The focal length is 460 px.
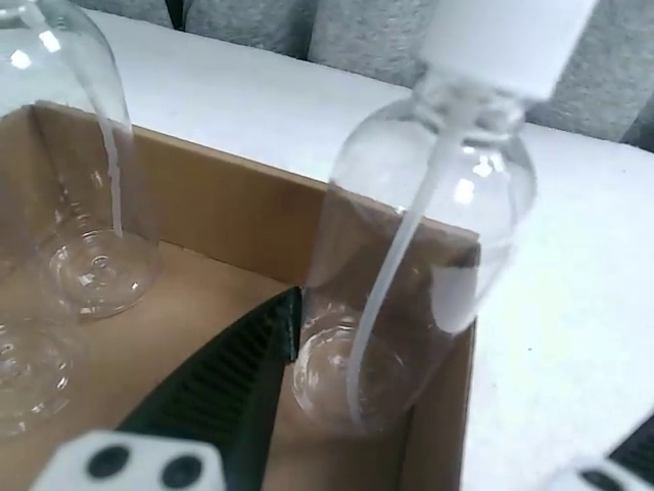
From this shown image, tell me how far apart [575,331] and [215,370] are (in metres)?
0.157

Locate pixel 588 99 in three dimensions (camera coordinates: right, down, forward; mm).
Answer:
(162, -94, 298)

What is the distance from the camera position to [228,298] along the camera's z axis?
0.183 meters

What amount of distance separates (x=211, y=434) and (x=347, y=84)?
0.269 m

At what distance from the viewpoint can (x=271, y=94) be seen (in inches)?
11.35

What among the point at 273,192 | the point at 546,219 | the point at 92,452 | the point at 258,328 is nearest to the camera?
the point at 92,452

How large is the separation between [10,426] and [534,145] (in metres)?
0.292

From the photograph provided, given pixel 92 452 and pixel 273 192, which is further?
pixel 273 192

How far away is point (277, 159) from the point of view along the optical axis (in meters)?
0.244

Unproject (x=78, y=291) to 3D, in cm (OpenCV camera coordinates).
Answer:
(-9.2, 1.6, 16.5)

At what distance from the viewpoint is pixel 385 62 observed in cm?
31.6

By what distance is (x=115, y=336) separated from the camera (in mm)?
164

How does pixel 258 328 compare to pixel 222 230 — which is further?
pixel 222 230

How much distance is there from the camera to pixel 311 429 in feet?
0.507

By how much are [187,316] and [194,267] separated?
0.95 inches

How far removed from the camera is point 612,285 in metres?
0.215

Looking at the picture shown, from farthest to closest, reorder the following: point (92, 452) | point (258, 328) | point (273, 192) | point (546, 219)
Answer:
point (546, 219) > point (273, 192) > point (258, 328) > point (92, 452)

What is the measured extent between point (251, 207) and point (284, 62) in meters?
0.183

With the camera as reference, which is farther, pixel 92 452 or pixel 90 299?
pixel 90 299

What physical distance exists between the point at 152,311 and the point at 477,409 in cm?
12.4

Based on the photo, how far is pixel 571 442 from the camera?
0.162 meters

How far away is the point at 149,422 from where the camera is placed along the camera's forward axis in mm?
83

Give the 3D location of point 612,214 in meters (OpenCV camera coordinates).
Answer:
(0.150, -0.017, 0.252)
